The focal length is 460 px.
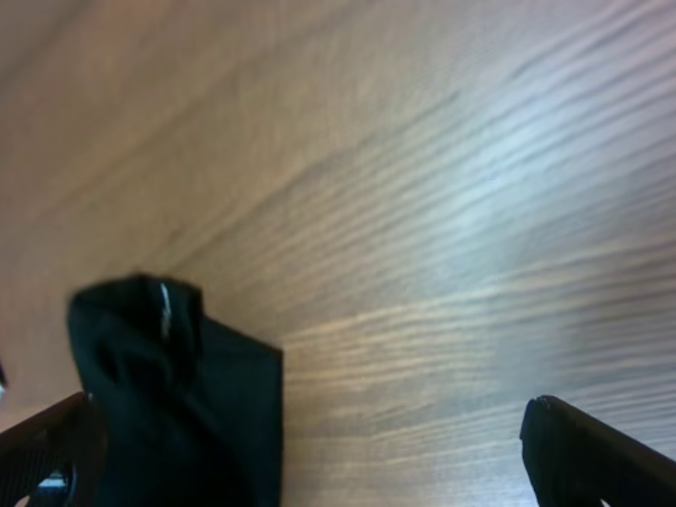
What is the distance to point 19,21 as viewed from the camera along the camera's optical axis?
433mm

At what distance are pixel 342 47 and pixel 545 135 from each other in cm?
14.9

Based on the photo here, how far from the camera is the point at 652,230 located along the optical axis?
25.8 cm

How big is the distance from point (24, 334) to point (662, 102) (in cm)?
66.6

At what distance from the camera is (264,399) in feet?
1.27

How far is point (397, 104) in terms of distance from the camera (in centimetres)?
30.9

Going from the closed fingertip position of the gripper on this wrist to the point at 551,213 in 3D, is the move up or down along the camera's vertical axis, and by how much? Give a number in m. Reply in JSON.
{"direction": "up", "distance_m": 0.058}

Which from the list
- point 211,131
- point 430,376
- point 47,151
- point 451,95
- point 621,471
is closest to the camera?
point 621,471

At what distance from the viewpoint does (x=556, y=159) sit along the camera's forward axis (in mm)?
273

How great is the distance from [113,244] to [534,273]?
0.39 meters

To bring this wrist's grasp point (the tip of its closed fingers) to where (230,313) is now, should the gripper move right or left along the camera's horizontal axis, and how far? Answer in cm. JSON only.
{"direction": "left", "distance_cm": 8.9}

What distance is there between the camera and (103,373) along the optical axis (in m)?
0.43

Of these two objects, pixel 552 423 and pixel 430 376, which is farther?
pixel 430 376

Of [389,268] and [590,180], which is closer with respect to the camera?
[590,180]

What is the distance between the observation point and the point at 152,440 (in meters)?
0.42

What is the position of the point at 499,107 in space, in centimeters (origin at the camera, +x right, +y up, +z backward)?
(9.8, 8.9, -28.3)

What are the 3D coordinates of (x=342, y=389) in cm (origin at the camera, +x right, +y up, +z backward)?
(0.3, -10.6, -35.7)

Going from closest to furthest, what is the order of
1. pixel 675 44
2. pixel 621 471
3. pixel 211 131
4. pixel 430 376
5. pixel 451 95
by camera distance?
pixel 621 471 < pixel 675 44 < pixel 451 95 < pixel 430 376 < pixel 211 131

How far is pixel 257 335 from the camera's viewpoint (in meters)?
0.39

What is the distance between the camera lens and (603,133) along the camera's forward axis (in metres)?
0.26

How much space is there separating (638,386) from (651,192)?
111 millimetres

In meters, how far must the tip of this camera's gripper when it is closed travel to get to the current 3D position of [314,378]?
0.28

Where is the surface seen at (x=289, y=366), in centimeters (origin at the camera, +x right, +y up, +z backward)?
(-4.1, -9.4, -37.7)

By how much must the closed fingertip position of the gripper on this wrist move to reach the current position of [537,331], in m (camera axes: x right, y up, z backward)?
(0.129, -0.014, -0.195)

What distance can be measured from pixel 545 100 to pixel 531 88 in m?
0.01

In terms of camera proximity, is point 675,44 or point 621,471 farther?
point 675,44

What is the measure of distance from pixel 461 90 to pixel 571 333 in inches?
6.42
